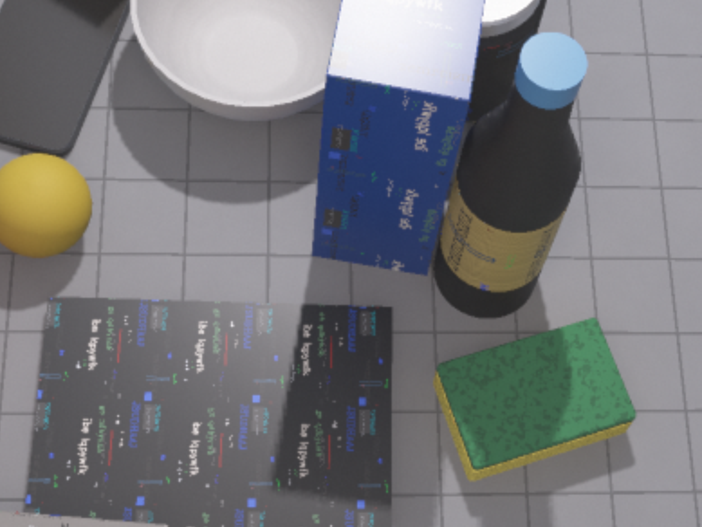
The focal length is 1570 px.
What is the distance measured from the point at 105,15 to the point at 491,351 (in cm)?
31.1

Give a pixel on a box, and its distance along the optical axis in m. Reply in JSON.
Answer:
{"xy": [394, 114], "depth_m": 0.735}

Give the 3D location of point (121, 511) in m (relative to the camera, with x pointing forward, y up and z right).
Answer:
(0.819, -0.127, -0.117)

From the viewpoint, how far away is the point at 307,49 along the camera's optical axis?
0.946 m

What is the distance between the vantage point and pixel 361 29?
72.4 centimetres

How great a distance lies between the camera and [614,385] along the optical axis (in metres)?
0.845

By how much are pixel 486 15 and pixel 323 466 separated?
25.6 cm

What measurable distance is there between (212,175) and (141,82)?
75mm

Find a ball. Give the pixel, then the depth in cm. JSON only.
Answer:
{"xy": [38, 206], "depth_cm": 84.1}

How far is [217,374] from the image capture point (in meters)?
0.852

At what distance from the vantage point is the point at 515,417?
2.738ft

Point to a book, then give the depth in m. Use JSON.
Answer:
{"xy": [215, 417], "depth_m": 0.842}

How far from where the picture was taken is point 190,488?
0.826 m

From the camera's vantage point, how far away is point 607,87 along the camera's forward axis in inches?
37.53

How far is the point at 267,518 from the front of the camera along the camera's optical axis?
0.821 metres

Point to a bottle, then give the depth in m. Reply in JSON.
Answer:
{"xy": [513, 184], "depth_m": 0.748}

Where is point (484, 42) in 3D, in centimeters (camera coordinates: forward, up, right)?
(85.4, 12.1, 7.3)
